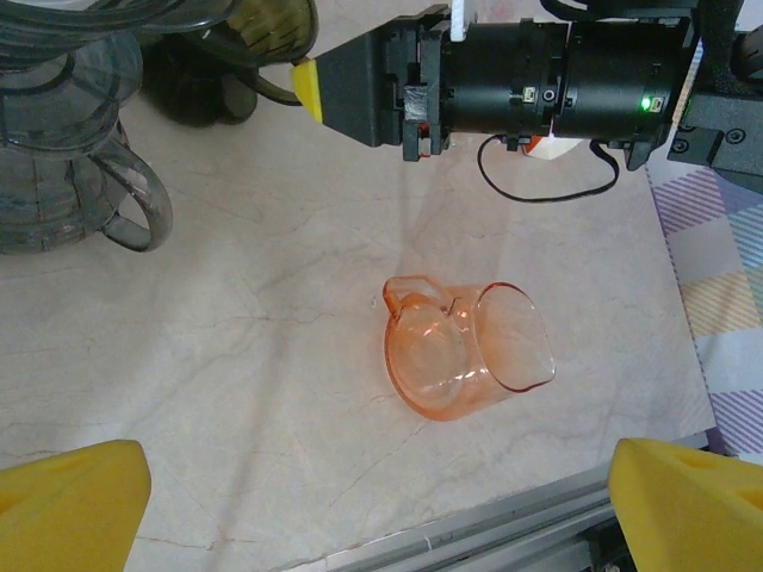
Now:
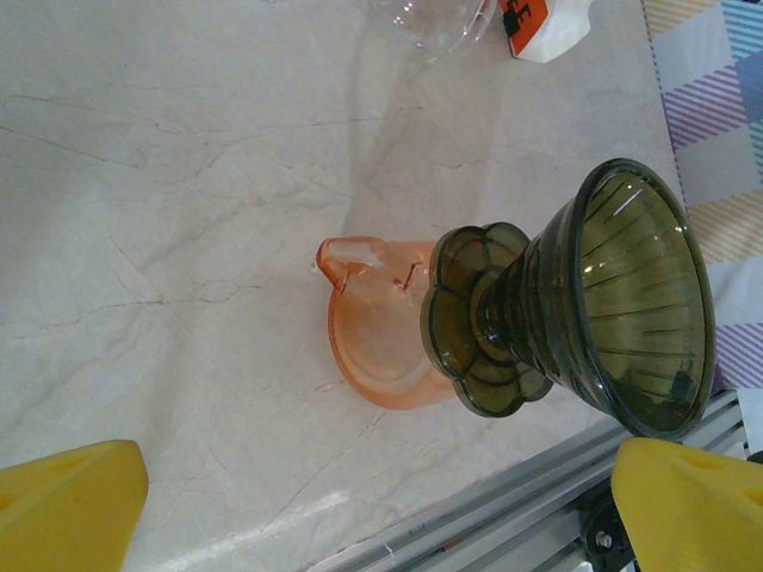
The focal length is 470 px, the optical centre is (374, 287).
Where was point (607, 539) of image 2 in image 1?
[615, 569]
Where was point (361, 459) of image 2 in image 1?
[405, 461]
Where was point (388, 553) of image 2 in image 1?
[425, 549]
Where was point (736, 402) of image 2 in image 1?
hidden
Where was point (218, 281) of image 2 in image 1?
[306, 308]
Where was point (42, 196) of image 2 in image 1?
[198, 237]
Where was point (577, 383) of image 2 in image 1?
moved
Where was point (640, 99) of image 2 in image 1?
[633, 191]
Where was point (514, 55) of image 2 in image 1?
[525, 153]
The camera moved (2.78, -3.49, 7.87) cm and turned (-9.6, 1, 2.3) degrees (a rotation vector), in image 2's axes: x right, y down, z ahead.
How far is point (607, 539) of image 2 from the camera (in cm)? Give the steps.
Same point in image 1: (615, 569)
Lens distortion: small
Without the rotation = (615, 569) rotated by (9.6, -1, -2.3) degrees = (595, 460)
Shift in y = 460 - 539 = -79 px
Pixels from centre = 460 - 287 = 173 px
Depth = (focal length * move down - pixels from centre * move ahead) / shift = (470 * (-3.49) - 173 * 7.87) / (-79) = (-1640.3 - 1361.51) / (-79) = -3001.81 / (-79) = 38.0 cm
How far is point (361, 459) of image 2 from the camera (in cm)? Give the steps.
Same point in image 1: (405, 461)
Lens distortion: small
Without the rotation = (405, 461) rotated by (9.6, -1, -2.3) degrees = (401, 375)
Shift in y = 375 - 459 = -84 px
Pixels from centre = 375 - 287 = 88 px
Depth = (focal length * move down - pixels from centre * move ahead) / shift = (470 * (-3.49) - 88 * 7.87) / (-84) = (-1640.3 - 692.56) / (-84) = -2332.86 / (-84) = 27.8 cm
